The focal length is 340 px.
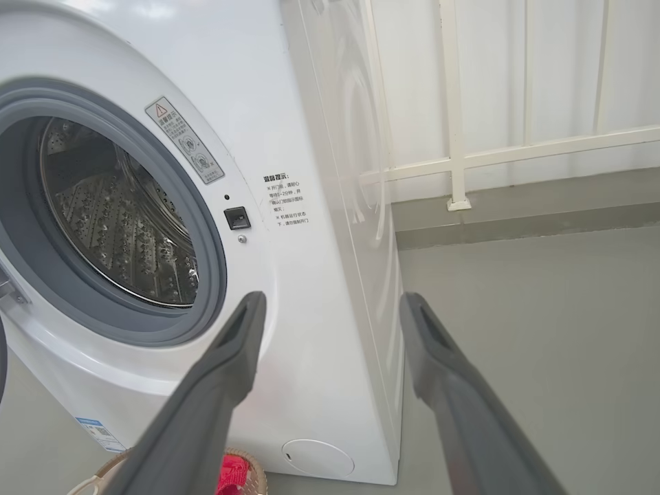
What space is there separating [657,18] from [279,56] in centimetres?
106.2

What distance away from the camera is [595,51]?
2.710ft

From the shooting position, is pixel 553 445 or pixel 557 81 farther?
pixel 557 81

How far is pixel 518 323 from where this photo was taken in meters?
0.727

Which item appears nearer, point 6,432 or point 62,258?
point 62,258

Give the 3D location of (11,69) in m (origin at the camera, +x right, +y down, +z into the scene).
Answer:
(-0.302, -0.170, 0.295)

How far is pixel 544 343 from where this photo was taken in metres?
0.667

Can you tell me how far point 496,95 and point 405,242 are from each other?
48.4cm

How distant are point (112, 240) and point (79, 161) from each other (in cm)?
15.3

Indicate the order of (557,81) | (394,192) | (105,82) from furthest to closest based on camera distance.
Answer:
(394,192)
(557,81)
(105,82)

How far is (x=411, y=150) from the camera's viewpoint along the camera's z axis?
3.389 ft

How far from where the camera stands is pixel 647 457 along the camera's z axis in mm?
451

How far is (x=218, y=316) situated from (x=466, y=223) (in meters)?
0.828

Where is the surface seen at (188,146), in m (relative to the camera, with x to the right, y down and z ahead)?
(-0.128, -0.091, 0.301)

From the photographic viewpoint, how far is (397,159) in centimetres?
105.3

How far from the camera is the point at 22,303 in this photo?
0.483 m

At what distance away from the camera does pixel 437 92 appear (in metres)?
0.935

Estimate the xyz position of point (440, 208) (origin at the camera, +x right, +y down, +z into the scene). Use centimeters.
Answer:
(36.0, -12.6, 110.7)

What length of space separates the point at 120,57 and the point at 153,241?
505mm

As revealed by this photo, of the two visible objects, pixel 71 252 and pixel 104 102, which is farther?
pixel 71 252

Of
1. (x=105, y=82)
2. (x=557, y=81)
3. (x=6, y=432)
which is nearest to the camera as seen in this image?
(x=105, y=82)

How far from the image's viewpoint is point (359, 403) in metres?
0.398

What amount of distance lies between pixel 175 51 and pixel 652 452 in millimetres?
746
